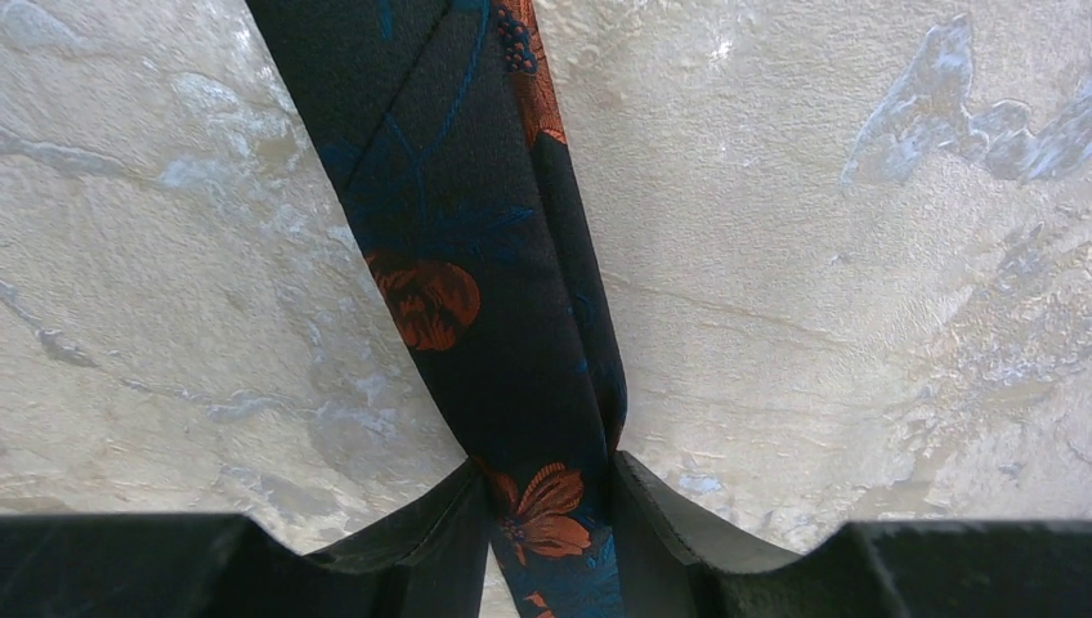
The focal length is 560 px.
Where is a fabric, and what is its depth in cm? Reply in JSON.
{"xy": [419, 80], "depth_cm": 8.6}
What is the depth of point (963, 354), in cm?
15.4
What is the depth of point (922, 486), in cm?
19.3
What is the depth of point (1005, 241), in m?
0.13
